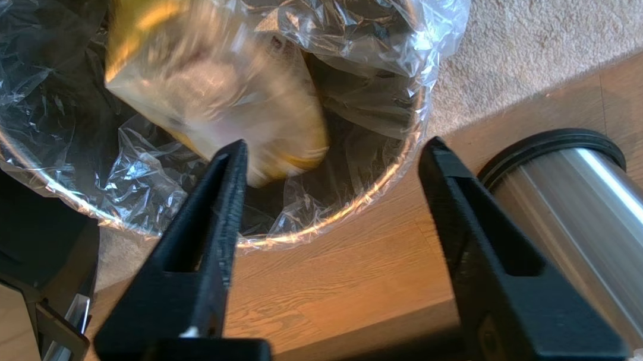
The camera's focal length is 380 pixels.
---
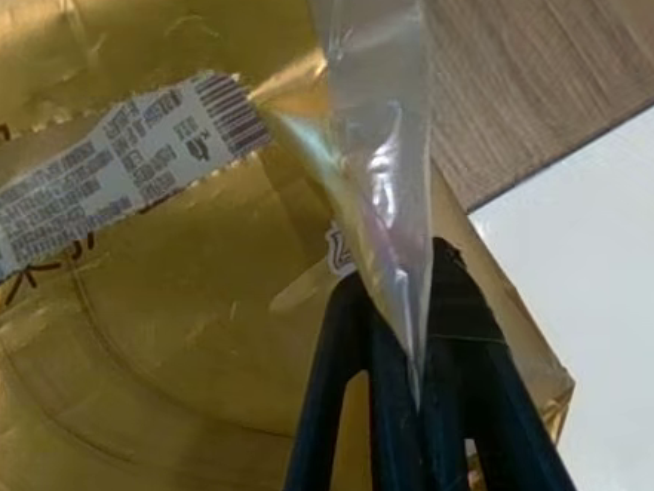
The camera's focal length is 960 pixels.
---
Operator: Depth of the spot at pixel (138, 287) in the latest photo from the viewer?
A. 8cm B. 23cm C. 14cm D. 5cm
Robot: C
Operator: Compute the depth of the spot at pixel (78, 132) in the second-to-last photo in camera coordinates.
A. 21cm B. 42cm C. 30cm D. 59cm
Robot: A
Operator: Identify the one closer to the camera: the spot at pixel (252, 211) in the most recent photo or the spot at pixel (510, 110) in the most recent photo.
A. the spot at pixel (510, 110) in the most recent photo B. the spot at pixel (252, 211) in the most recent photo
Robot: B
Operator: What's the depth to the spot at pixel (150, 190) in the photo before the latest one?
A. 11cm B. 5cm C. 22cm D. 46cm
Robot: C
